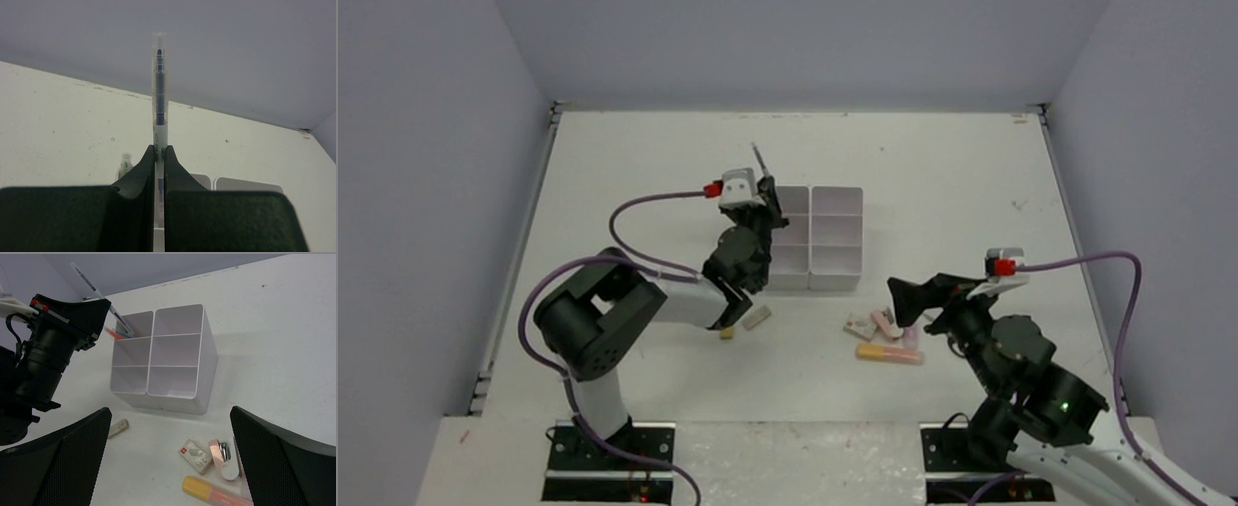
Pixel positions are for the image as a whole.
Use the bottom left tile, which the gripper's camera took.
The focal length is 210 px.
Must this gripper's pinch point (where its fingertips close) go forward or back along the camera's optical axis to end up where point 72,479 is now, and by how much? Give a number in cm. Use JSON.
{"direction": "back", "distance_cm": 5.6}

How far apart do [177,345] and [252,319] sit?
0.650 feet

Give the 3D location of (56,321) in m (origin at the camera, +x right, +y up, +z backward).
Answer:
(-0.161, 0.086, -0.284)

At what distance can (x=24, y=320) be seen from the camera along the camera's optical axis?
0.28m

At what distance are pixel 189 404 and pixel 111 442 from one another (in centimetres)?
20.0

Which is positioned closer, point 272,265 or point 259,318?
point 259,318

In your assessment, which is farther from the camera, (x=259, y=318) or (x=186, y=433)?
(x=259, y=318)

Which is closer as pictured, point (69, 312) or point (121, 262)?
point (69, 312)

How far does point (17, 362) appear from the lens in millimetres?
265

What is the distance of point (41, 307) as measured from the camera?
0.27m

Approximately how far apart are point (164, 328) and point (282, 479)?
0.35 meters

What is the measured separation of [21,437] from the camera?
294mm

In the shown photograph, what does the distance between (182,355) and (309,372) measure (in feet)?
0.72

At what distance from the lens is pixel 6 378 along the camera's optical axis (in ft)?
0.82

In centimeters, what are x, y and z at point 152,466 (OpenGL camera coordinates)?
(-3.6, -14.9, -37.1)

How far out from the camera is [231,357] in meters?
0.42

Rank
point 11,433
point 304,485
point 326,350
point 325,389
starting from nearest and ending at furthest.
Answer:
point 304,485, point 11,433, point 325,389, point 326,350

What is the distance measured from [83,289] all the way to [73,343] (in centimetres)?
70.6

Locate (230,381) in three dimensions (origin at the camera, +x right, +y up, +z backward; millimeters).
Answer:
(111, 4, -397)

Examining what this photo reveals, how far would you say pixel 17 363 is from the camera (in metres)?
0.27

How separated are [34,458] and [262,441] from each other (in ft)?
0.31

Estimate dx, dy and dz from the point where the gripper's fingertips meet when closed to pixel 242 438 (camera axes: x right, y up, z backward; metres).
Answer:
(0.044, -0.016, 0.024)

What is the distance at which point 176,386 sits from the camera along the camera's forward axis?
414 millimetres

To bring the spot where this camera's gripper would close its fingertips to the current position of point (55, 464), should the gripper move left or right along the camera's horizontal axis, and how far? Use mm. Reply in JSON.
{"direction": "left", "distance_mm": 44}

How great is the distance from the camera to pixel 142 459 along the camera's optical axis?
385 millimetres

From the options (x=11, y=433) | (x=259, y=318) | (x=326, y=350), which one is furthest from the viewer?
(x=259, y=318)

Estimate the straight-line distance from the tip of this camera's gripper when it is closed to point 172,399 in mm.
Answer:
202
